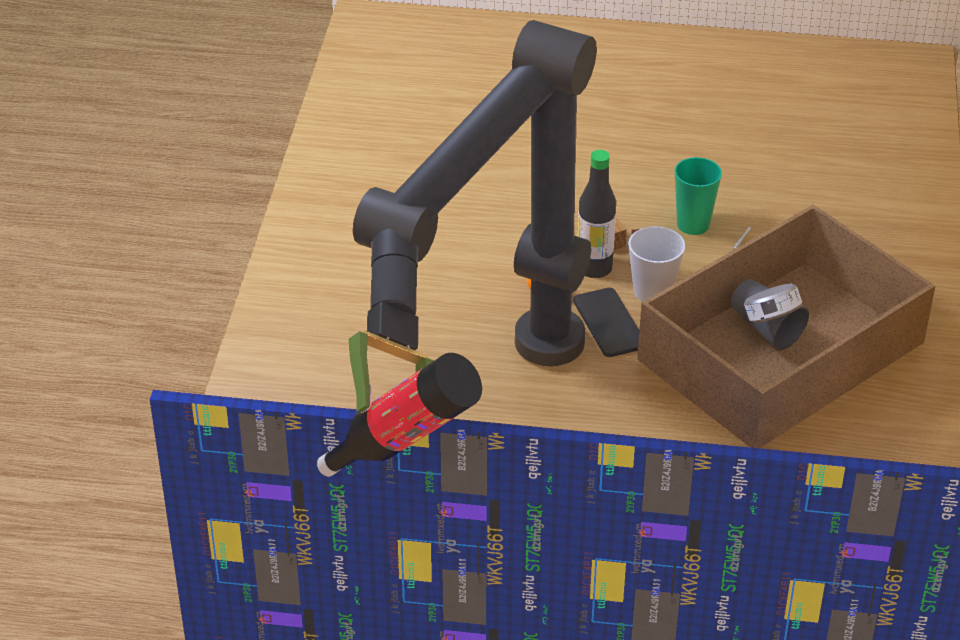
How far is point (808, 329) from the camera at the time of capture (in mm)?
3269

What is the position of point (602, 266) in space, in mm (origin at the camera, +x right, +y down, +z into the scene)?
(201, -88, 3351)

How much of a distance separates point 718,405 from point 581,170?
64.9 centimetres

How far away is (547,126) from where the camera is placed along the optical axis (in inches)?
114.53

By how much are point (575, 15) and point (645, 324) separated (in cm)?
98.3

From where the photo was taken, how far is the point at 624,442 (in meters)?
2.817

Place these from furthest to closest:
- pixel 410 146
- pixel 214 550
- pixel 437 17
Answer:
pixel 437 17 → pixel 410 146 → pixel 214 550

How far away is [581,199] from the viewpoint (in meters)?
3.287

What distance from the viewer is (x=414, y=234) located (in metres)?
2.839

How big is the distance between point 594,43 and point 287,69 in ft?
7.584

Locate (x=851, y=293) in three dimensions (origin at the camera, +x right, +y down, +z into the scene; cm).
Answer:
(60.5, -4.3, 333.0)

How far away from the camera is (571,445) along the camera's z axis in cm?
282.7

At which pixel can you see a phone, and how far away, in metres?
(608, 321), 3.274 metres

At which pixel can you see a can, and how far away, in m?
(773, 303), 3.111 m

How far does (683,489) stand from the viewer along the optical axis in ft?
9.367

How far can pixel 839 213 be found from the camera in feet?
11.458

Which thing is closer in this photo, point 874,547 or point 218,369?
point 874,547

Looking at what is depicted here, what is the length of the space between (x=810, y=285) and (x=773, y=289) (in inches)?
7.98

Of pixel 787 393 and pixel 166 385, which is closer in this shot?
pixel 787 393
